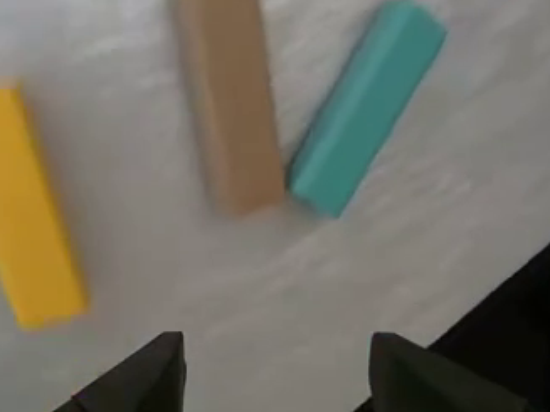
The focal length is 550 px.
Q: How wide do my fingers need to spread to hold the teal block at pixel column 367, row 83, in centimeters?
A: Best guess: 2.6cm.
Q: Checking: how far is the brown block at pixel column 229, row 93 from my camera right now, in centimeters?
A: The depth is 17.1cm.
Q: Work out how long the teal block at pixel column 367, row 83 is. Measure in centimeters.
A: Around 7.6cm, longest side.
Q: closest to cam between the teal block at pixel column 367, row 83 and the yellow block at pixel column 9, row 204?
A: Closer: the yellow block
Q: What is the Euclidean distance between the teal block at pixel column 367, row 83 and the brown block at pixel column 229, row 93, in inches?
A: 2.0in
